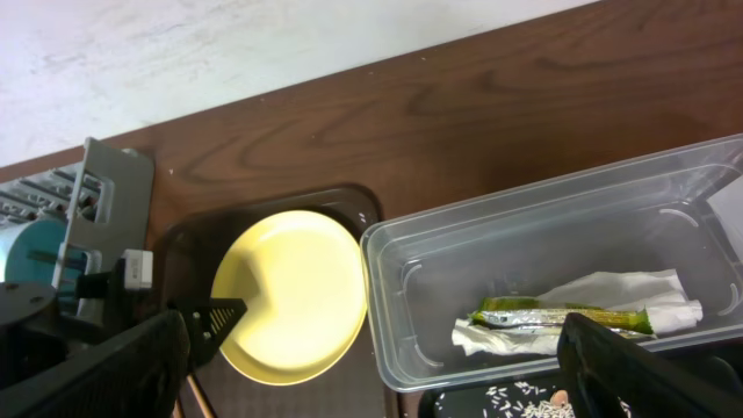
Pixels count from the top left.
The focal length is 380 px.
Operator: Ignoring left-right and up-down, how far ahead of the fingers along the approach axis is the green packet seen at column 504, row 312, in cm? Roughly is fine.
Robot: 19 centimetres.
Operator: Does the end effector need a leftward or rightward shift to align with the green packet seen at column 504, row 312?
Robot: Right.
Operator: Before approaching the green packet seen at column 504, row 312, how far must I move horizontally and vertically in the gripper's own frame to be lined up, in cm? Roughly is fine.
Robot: 12 centimetres right, 15 centimetres down.
